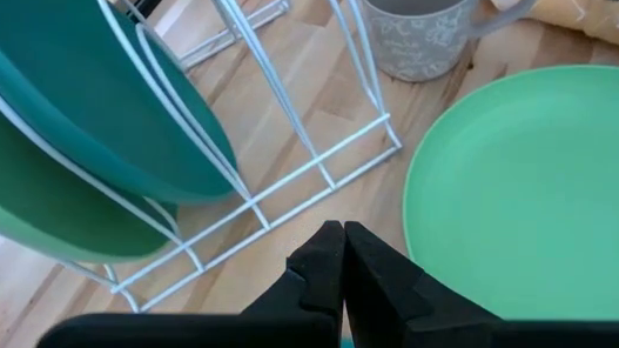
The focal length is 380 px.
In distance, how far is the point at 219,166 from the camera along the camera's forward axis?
0.948 feet

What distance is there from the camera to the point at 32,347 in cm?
35.4

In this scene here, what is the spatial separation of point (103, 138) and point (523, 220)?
313 millimetres

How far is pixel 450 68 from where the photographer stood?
378 millimetres

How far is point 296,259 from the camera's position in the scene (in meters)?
0.079

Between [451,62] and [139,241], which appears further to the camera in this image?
[451,62]

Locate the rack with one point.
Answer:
(304, 156)

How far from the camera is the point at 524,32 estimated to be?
381 mm

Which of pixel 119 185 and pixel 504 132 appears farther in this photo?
pixel 504 132

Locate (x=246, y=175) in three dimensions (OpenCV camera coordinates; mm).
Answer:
(-65, 2, 385)

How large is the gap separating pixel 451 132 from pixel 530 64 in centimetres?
12.1

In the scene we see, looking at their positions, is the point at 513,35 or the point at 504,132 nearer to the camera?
the point at 504,132

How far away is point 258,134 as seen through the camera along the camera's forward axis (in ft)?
1.322

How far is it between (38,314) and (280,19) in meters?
0.421

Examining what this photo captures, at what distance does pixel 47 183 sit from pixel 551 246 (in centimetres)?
35.1

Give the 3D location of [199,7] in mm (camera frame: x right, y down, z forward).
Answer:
(-155, -233, 524)

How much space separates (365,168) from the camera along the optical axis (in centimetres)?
35.4

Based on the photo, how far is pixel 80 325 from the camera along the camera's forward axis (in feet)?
0.113
